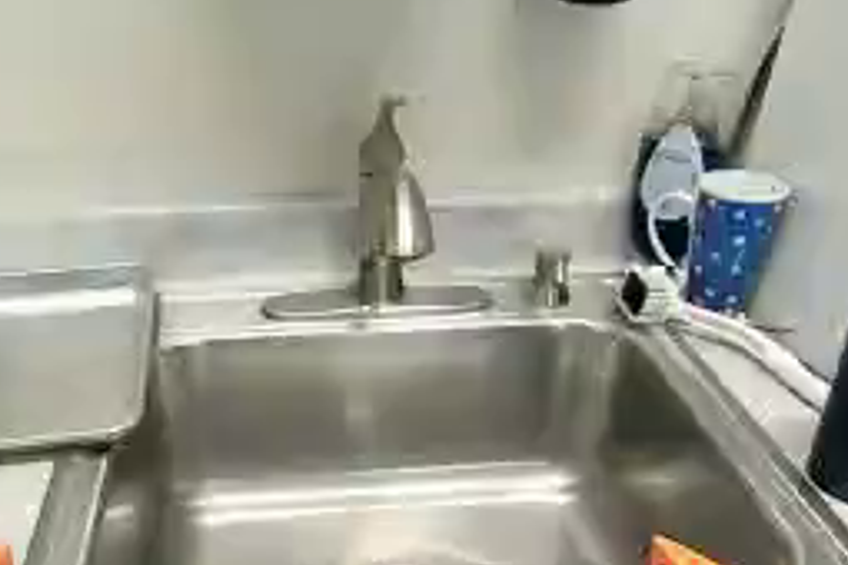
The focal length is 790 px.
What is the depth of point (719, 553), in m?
0.69
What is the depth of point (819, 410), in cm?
72.2
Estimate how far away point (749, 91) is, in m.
0.88
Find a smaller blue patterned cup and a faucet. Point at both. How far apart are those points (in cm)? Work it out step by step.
Smaller blue patterned cup: pixel (739, 204), depth ≈ 78.6 cm
Faucet: pixel (394, 197), depth ≈ 64.7 cm
Offset in the image plane ≈ 35.7 cm
Depth offset = 78.6 - 64.7 = 13.9 cm
Straight-line distance = √(offset in the image plane² + depth offset²) = √(35.7² + 13.9²) = 38.3 cm
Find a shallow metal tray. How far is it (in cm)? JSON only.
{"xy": [31, 360], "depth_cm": 80.3}
